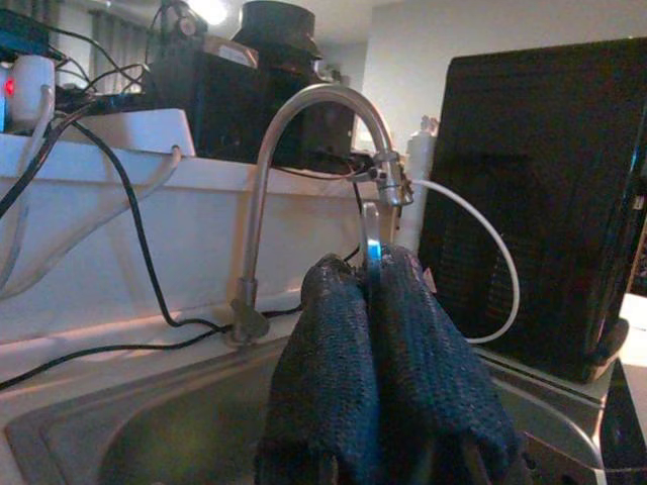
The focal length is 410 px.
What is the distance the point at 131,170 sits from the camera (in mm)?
413

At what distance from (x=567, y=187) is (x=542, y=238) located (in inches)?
3.05

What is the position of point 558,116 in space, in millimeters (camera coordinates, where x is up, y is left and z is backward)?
(174, -310, -544)

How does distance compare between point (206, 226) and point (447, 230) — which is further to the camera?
point (447, 230)

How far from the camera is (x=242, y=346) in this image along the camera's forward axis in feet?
1.798

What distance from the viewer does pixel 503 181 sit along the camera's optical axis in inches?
23.63

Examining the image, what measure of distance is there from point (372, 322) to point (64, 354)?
1.530 ft

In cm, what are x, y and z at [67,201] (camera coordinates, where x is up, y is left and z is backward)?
(4.4, 25.1, -39.4)

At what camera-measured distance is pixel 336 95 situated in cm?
44.8

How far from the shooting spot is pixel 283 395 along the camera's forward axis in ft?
0.203

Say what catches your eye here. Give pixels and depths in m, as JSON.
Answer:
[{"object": "curved faucet", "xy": [265, 156], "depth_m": 0.498}]

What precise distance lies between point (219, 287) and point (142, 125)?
0.802ft

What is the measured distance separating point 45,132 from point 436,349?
0.423 metres

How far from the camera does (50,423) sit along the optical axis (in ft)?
1.188

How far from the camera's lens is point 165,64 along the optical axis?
61.2 cm

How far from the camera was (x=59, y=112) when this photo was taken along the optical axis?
405 millimetres

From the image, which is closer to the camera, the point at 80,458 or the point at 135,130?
the point at 80,458

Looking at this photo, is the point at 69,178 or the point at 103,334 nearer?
the point at 69,178
